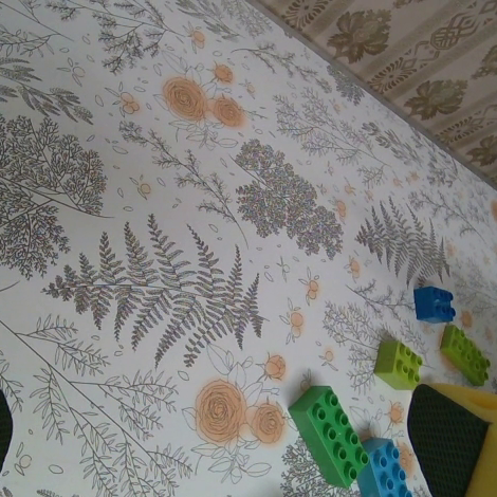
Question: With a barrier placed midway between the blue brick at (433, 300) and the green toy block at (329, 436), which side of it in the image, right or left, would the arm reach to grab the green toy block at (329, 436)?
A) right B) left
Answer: B

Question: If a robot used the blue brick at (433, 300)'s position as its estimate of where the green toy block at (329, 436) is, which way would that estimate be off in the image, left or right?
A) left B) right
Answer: B

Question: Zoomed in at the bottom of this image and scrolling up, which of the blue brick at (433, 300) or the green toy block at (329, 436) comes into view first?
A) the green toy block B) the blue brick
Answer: A

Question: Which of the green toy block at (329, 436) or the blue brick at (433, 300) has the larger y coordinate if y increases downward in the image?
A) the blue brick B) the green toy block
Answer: B

